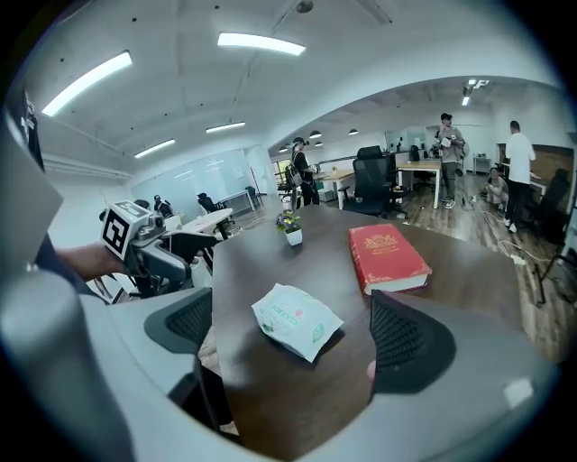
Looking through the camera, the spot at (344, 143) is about 4.73 m away.
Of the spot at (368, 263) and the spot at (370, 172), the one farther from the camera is the spot at (370, 172).
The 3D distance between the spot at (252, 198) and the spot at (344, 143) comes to 4.30 m.
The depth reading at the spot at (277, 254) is 0.58 m.
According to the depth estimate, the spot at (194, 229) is 1.49 m from the camera.
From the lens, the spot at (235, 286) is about 0.45 m away.
